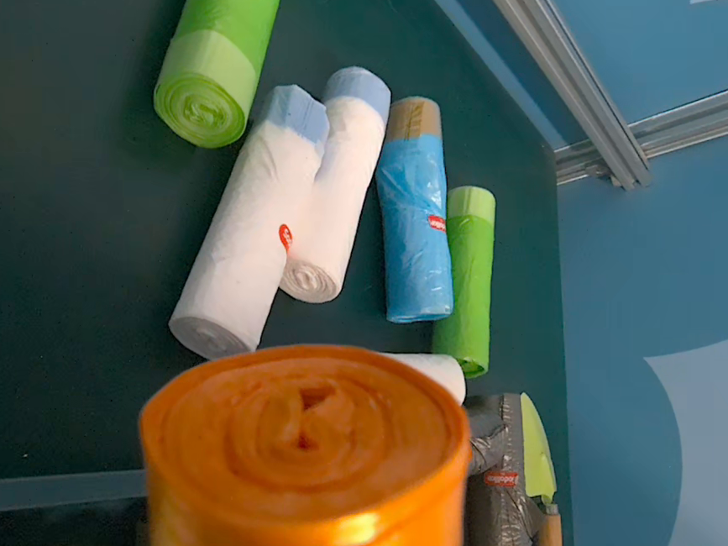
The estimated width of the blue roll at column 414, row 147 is 4 cm.
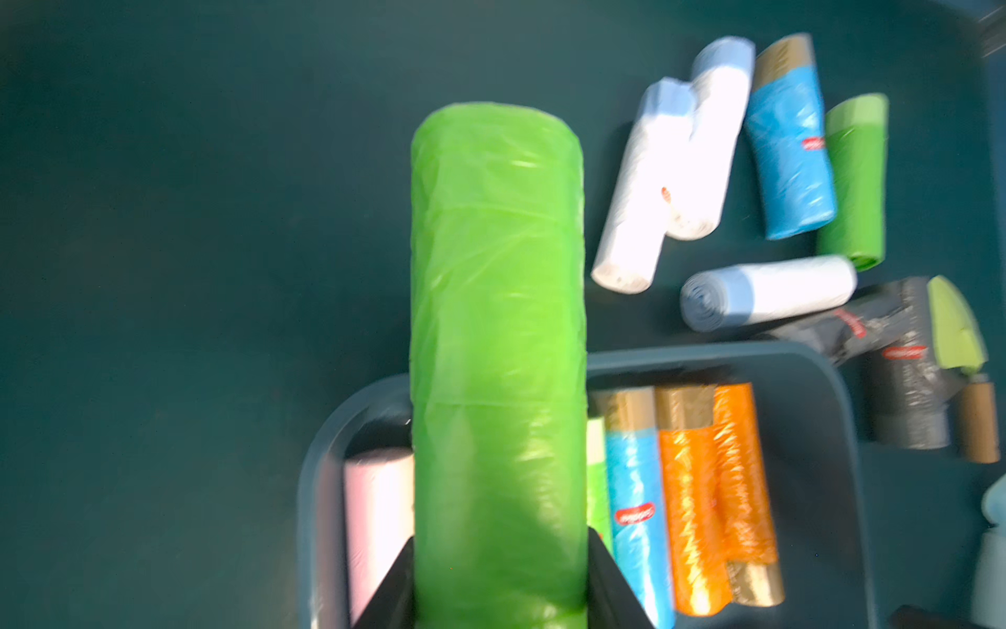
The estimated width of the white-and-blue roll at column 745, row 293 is 4 cm.
